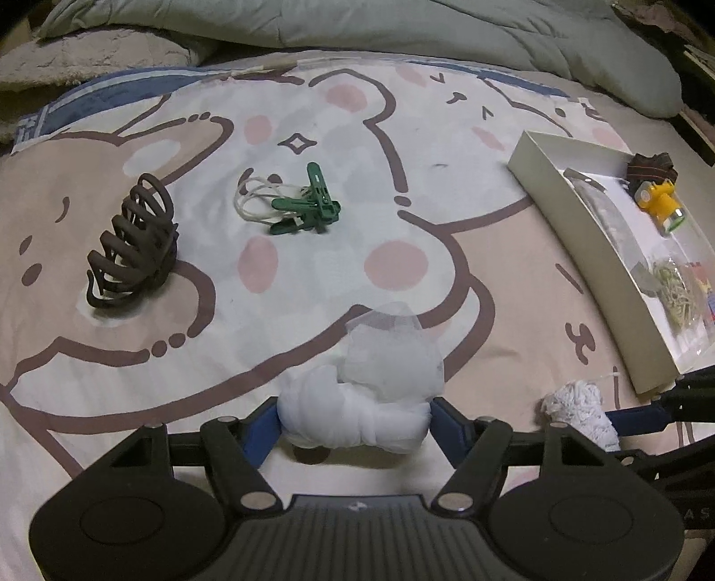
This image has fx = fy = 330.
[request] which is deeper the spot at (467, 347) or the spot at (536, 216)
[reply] The spot at (536, 216).
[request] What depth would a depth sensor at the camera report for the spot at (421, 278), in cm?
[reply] 22.1 centimetres.
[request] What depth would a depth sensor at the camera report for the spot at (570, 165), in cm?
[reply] 31.0 centimetres.
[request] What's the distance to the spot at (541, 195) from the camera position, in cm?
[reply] 26.7 centimetres.
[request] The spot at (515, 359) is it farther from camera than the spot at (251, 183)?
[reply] No.
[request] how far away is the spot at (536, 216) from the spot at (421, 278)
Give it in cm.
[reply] 15.3 centimetres.
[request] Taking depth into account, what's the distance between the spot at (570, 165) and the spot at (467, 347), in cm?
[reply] 30.4 centimetres.
